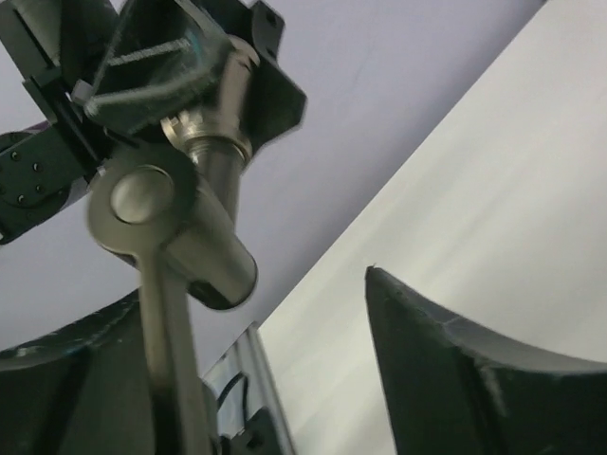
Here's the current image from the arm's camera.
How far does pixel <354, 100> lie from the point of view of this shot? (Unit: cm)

64.8cm or so.

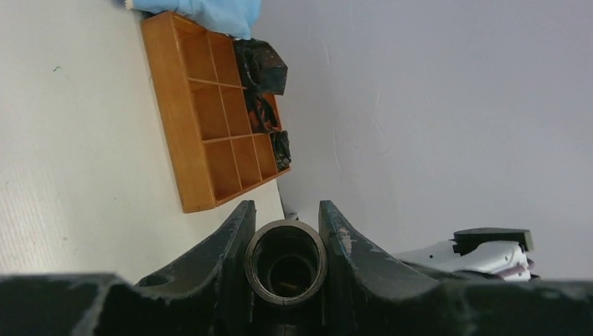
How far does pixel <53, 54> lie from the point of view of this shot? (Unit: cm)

33.4cm or so.

